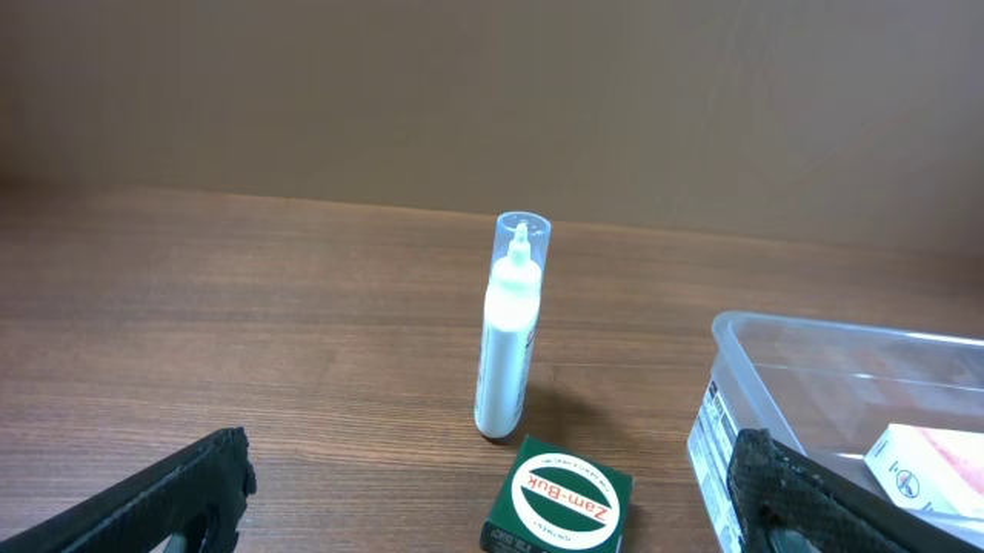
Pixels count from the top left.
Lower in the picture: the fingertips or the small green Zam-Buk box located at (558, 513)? The small green Zam-Buk box located at (558, 513) is lower in the picture.
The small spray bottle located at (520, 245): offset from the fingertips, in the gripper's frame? Measured from the fingertips in the gripper's own frame, the small spray bottle located at (520, 245) lies 15 millimetres right, 31 millimetres down and 180 millimetres forward.
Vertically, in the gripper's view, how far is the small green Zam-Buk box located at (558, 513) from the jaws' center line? Looking through the wrist camera, the vertical separation between the gripper's forward line and the small green Zam-Buk box is 144 millimetres down.
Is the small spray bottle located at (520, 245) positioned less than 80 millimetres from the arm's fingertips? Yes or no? no
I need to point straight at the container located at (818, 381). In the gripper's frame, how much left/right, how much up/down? In the tool frame, pointing the fingers straight at the container located at (818, 381) calls for a shift of 203 millimetres right and 121 millimetres down.
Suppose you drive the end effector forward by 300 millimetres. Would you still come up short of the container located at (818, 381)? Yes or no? no
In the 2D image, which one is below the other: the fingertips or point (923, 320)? In the 2D image, the fingertips are below point (923, 320).
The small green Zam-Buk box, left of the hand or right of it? The lateral correction needed for the small green Zam-Buk box is to the right.
